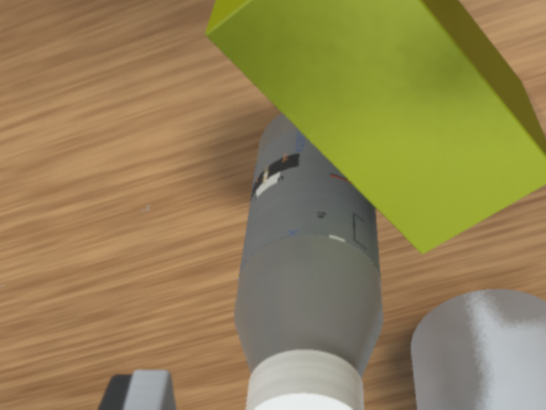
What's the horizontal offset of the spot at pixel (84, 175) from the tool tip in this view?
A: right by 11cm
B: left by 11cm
B: left by 11cm
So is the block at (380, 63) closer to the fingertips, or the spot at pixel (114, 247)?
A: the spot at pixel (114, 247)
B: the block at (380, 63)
B: the block at (380, 63)
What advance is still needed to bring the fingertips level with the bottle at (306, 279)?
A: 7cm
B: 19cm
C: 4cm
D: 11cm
A: 7cm
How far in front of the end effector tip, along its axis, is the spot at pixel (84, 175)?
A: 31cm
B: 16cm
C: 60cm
B: 16cm
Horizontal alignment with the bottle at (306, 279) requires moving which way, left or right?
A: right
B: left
B: left
